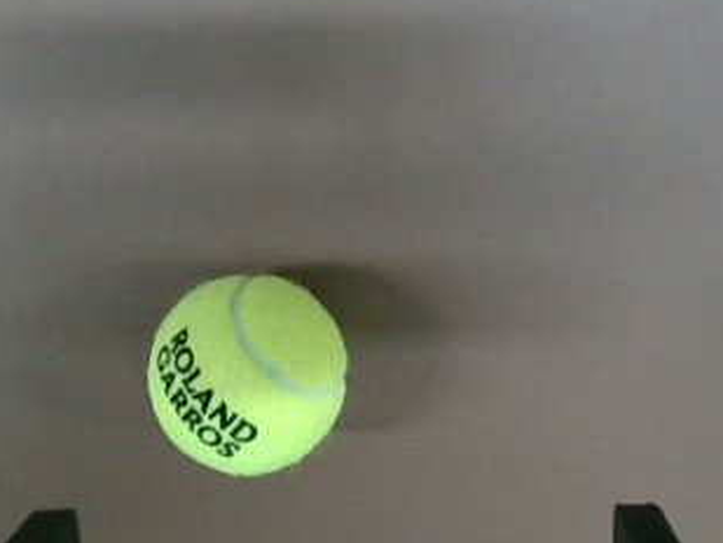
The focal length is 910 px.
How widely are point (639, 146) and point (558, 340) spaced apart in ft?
0.256

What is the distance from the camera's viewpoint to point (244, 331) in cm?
29.7

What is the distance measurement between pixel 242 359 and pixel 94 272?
86 millimetres

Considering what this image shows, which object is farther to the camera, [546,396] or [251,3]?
[546,396]

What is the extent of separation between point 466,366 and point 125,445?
140mm

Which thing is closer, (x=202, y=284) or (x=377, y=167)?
(x=377, y=167)

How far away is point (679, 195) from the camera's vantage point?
12.31 inches

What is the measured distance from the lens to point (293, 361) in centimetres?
29.9

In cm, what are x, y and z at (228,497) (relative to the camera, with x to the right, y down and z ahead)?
(-5.3, 9.0, 37.4)

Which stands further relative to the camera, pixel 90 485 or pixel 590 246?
pixel 90 485

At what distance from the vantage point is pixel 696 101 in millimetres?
301

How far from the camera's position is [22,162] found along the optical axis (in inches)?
13.13

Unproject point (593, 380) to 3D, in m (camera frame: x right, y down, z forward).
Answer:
(0.087, 0.040, 0.340)

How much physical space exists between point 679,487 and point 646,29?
0.177m

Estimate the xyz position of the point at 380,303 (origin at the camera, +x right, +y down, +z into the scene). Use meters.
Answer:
(0.007, 0.011, 0.339)

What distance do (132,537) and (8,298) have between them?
111mm

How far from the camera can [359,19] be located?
0.997ft

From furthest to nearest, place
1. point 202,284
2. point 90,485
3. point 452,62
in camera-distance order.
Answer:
point 90,485 → point 202,284 → point 452,62

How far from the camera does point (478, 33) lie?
0.988 ft

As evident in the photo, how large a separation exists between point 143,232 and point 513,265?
136mm

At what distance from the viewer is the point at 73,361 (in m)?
0.360

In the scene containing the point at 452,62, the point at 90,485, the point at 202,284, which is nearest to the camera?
the point at 452,62

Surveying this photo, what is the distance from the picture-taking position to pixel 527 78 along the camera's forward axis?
30.5cm
